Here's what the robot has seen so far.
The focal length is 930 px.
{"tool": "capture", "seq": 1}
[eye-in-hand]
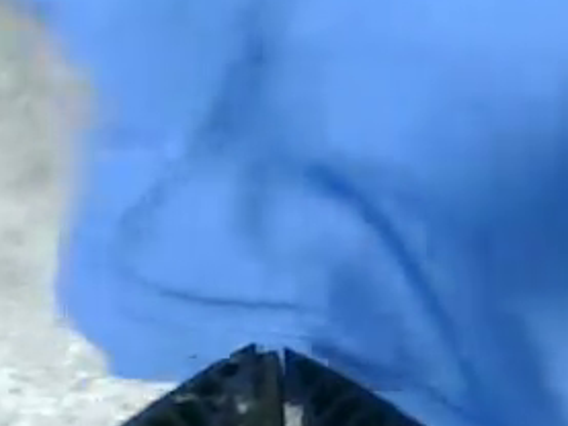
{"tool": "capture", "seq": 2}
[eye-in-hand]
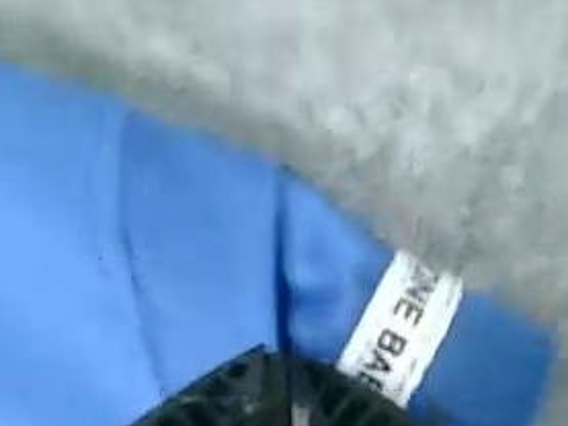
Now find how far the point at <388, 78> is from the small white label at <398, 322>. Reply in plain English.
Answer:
The distance from the small white label at <398, 322> to the point at <388, 78> is 3.4 cm.
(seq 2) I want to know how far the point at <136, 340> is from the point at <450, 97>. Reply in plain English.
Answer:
The segment joining the point at <136, 340> and the point at <450, 97> has a length of 5.7 cm.
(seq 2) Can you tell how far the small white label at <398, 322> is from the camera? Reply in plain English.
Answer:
The small white label at <398, 322> is at a depth of 12.8 cm.
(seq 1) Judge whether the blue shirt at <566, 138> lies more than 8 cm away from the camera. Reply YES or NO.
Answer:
YES
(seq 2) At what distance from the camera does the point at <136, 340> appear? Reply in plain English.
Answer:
The point at <136, 340> lies at roughly 13.7 cm from the camera.
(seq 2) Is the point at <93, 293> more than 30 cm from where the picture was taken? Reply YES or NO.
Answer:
NO
